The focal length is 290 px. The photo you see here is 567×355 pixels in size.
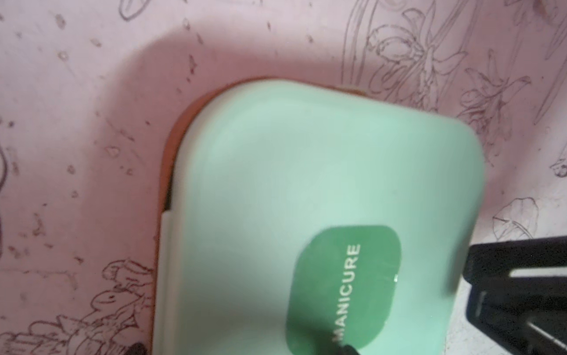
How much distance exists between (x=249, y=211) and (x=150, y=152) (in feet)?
0.114

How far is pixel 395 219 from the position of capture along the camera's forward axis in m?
0.093

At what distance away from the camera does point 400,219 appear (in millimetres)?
94

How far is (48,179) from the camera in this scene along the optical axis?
0.224 ft

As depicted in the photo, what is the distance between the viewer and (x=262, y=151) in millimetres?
67

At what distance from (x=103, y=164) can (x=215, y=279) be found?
0.042 meters

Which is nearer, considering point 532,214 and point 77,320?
point 77,320

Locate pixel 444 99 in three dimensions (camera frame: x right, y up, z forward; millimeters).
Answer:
(66, 30, 136)

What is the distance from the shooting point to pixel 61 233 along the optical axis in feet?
0.234

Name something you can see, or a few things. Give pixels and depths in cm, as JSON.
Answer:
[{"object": "dark green MANICURE label", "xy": [342, 288], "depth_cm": 8.8}]

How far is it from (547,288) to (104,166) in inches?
5.30

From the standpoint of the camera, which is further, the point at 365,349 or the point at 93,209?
the point at 365,349

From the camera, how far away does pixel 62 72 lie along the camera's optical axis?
67 mm

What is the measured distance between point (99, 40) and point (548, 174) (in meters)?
0.229

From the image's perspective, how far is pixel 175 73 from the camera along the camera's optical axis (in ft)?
0.264

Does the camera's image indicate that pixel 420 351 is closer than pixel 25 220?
No

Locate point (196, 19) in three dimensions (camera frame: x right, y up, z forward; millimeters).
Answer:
(-25, 41, 81)

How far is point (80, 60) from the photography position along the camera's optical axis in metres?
0.069
